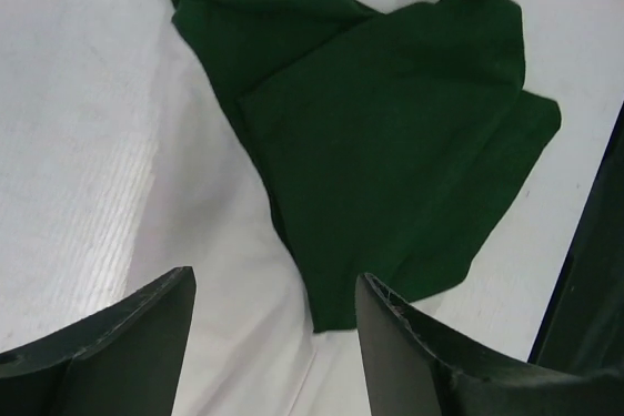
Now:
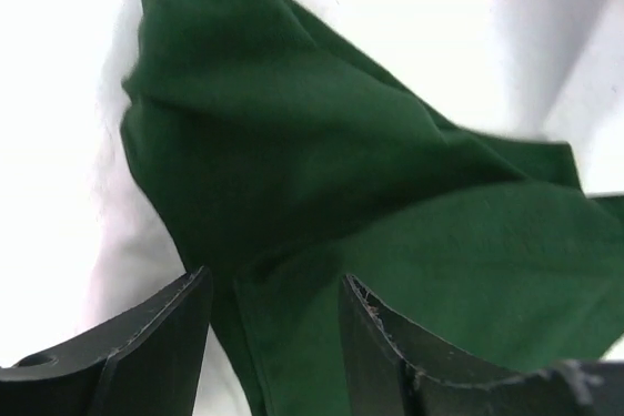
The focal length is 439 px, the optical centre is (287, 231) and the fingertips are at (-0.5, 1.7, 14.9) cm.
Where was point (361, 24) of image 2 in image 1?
out of view
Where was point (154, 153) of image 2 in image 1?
[194, 24]
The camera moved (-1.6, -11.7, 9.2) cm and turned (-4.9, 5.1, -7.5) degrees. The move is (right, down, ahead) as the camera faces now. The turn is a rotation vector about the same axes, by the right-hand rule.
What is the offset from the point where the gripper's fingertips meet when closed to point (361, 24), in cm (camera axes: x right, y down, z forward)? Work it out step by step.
Match in image 1: out of view, so can't triangulate
Depth by eye ≈ 17.0 cm
Right of the camera = (x - centre x) * depth / focal length = (361 - 287) * 17.0 / 439 = 2.9 cm
Down from the camera = (y - centre y) * depth / focal length = (24 - 231) * 17.0 / 439 = -8.0 cm
From the fingertips = (right, down, depth) - fingertips = (2.9, -8.0, 17.0) - (-0.5, 1.7, 14.9) = (3.4, -9.7, 2.1) cm
Is that point where the fingertips would close? no
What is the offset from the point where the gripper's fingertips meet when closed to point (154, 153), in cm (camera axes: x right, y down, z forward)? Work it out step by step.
Match in image 1: (194, 24)
Lens distortion: small
With the camera's turn undone = (194, 24) rotated by (4.9, -5.1, 7.5) degrees = (180, -43)
Parallax in y = -43 - 153 = -196 px
Pixels from centre = -43 - 231 = -274 px
Depth = (focal length * move down - pixels from centre * move ahead) / parallax = (439 * (-11.7) - (-274) * 9.2) / (-196) = (-5136.3 - (-2520.8)) / (-196) = -2615.5 / (-196) = 13.3 cm
Right of the camera = (x - centre x) * depth / focal length = (154 - 287) * 13.3 / 439 = -4.0 cm
Down from the camera = (y - centre y) * depth / focal length = (153 - 231) * 13.3 / 439 = -2.4 cm
From the fingertips = (right, down, depth) - fingertips = (-4.0, -2.4, 13.3) - (-0.5, 1.7, 14.9) = (-3.5, -4.1, -1.6) cm
Is that point where the fingertips would close? no
